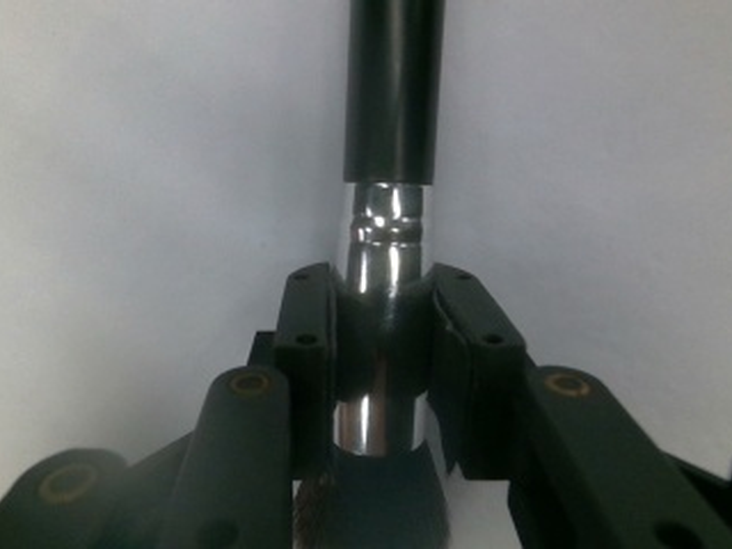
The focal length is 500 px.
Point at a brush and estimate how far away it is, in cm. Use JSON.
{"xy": [369, 504], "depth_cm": 7.9}
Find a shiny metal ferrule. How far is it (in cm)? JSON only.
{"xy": [383, 261], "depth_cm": 7.5}
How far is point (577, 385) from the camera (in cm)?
6.7
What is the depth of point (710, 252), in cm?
10.5
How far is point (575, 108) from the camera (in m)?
0.099
